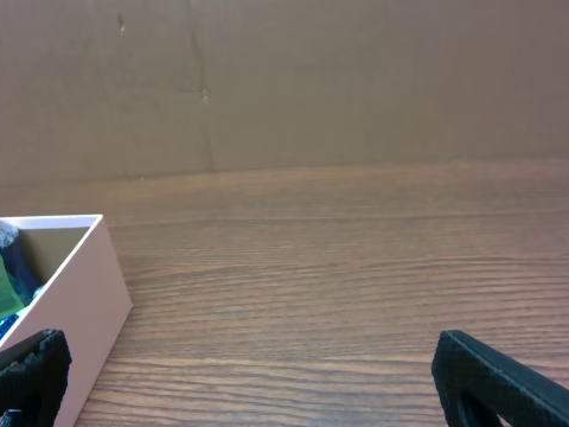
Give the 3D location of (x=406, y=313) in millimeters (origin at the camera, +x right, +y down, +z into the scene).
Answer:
(104, 87, 345)

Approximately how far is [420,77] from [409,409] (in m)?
0.446

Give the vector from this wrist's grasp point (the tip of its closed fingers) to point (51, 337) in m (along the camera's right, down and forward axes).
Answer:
(-0.045, -0.005, -0.010)

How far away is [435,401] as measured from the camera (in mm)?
275

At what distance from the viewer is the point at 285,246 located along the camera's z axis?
1.444 feet

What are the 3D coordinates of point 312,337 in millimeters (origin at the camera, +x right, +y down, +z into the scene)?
(22, 103, 325)

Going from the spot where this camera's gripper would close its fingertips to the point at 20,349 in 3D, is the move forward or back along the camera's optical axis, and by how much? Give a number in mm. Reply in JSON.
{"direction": "back", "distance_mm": 20}

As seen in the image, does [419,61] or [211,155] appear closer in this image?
[419,61]

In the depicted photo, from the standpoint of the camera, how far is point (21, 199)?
0.573 metres

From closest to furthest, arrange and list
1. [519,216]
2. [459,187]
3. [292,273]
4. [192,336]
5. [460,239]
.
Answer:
[192,336] < [292,273] < [460,239] < [519,216] < [459,187]

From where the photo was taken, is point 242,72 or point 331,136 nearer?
point 242,72

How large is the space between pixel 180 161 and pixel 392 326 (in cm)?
42.6

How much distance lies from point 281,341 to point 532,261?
0.264 m

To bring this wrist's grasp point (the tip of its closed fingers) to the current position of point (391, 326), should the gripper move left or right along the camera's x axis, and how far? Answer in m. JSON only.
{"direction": "right", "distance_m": 0.099}

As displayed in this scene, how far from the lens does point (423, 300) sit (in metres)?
0.359

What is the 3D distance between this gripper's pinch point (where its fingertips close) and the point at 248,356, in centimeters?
22.9

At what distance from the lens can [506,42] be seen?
53.8 centimetres

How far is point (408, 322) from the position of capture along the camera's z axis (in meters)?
0.337

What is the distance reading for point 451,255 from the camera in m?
0.415

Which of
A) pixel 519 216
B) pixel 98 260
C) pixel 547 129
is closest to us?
pixel 98 260

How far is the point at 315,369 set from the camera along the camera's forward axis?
298 millimetres

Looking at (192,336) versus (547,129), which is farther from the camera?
(547,129)

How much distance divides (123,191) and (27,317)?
0.395m

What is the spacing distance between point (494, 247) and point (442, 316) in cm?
13.0

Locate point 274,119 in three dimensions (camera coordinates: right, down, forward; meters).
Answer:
(-0.017, -0.143, 0.584)

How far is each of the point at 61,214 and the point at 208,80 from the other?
0.951ft

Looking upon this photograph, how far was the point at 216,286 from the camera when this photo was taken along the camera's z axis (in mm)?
382
